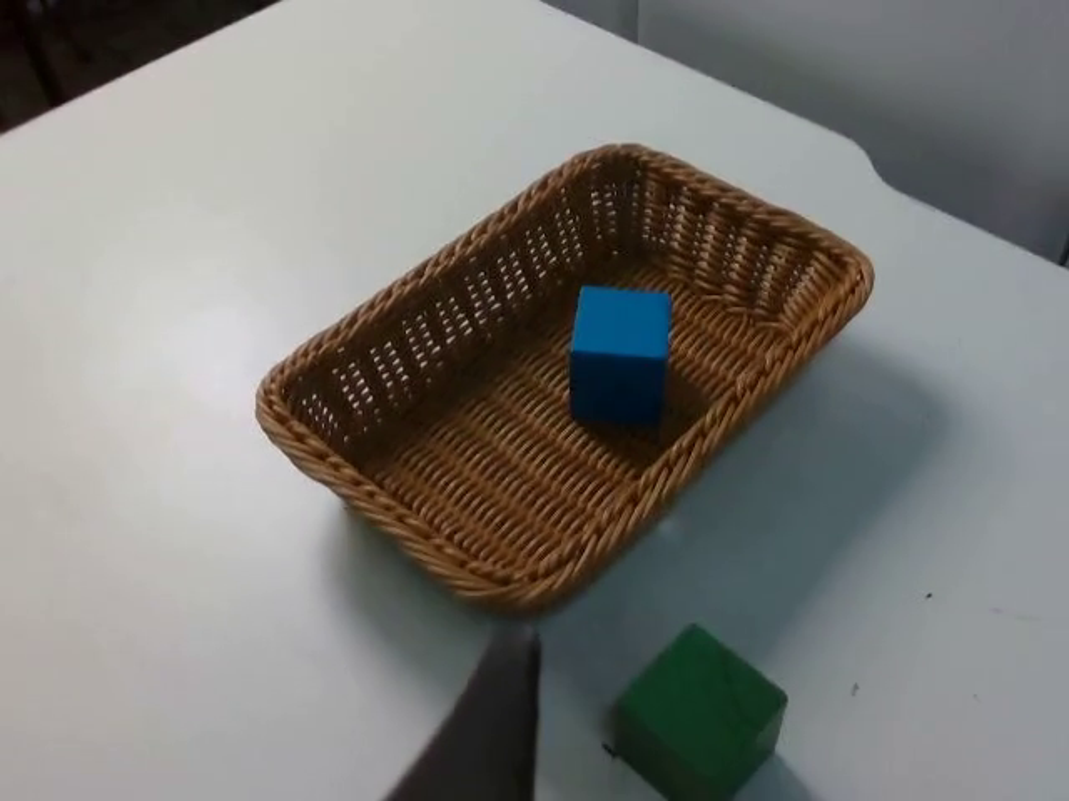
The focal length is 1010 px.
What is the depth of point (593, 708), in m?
0.458
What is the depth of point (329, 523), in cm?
53.0
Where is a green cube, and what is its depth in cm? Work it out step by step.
Pixel: (700, 716)
Edges: (638, 674), (756, 770)
Span in pixels = sqrt((756 - 638)^2 + (770 - 674)^2) = 152 px
Physical span: about 6.6 cm
Depth = focal length * physical span / span in pixels = 1010 * 6.6 / 152 = 43.9 cm
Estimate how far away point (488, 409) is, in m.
0.565
